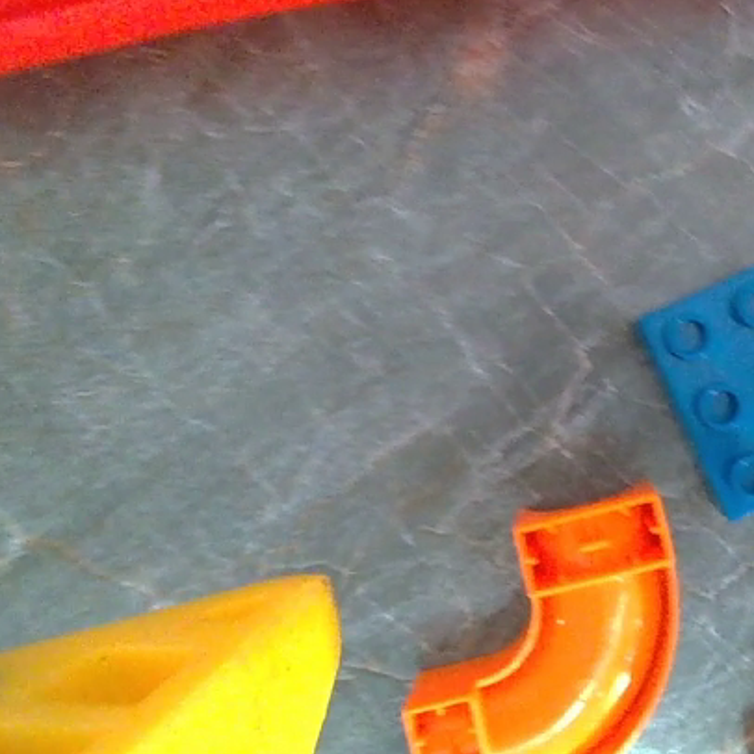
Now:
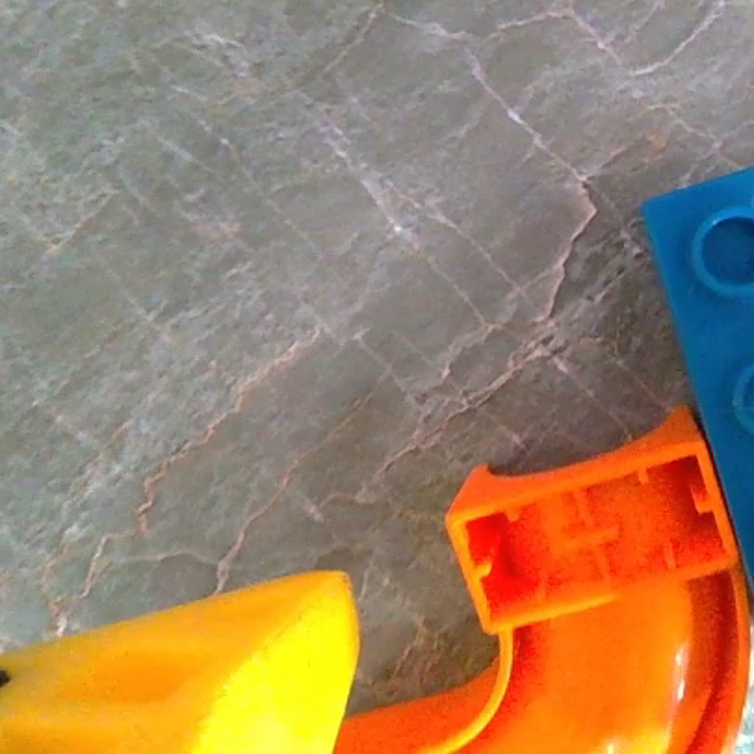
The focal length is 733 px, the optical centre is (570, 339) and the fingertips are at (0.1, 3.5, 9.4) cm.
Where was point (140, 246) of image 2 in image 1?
[320, 370]
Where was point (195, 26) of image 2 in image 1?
[369, 249]
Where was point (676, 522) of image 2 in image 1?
[640, 539]
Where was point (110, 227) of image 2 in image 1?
[303, 359]
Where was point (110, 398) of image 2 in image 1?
[287, 461]
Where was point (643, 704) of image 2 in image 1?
[615, 651]
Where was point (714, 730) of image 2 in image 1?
[656, 673]
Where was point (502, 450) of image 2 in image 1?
[528, 503]
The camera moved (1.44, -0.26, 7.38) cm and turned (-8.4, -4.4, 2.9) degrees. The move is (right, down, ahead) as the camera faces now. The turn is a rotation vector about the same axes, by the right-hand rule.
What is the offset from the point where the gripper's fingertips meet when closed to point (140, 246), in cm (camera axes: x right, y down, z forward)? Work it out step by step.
In image 1: (320, 370)
Lens distortion: small
With the camera's turn undone = (320, 370) rotated by (8.4, 4.4, -2.9) degrees = (380, 274)
Shift in x = 380 - 140 = 240 px
Pixels from centre = 380 - 570 = -190 px
Depth = (focal length * move right - pixels from centre * move ahead) / shift = (733 * 1.44 - (-190) * 7.38) / 240 = (1055.52 - (-1402.2)) / 240 = 2457.72 / 240 = 10.2 cm
Right of the camera = (x - centre x) * depth / focal length = (140 - 570) * 10.2 / 733 = -6.0 cm
Down from the camera = (y - centre y) * depth / focal length = (246 - 339) * 10.2 / 733 = -1.3 cm
From the fingertips = (right, down, depth) - fingertips = (-6.0, -1.3, 10.2) - (0.1, 3.5, 9.4) = (-6.1, -4.8, 0.8) cm
If I closed now, would that point be between the fingertips? no
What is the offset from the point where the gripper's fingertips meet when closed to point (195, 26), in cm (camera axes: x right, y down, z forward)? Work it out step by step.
In image 1: (369, 249)
Lens distortion: small
With the camera's turn undone = (369, 249) rotated by (8.4, 4.4, -2.9) degrees = (417, 149)
Shift in x = 417 - 195 = 222 px
Pixels from centre = 417 - 570 = -153 px
Depth = (focal length * move right - pixels from centre * move ahead) / shift = (733 * 1.44 - (-153) * 7.38) / 222 = (1055.52 - (-1129.14)) / 222 = 2184.66 / 222 = 9.8 cm
Right of the camera = (x - centre x) * depth / focal length = (195 - 570) * 9.8 / 733 = -5.0 cm
Down from the camera = (y - centre y) * depth / focal length = (26 - 339) * 9.8 / 733 = -4.2 cm
From the fingertips = (right, down, depth) - fingertips = (-5.0, -4.2, 9.8) - (0.1, 3.5, 9.4) = (-5.1, -7.7, 0.4) cm
If I closed now, would that point be between the fingertips? no
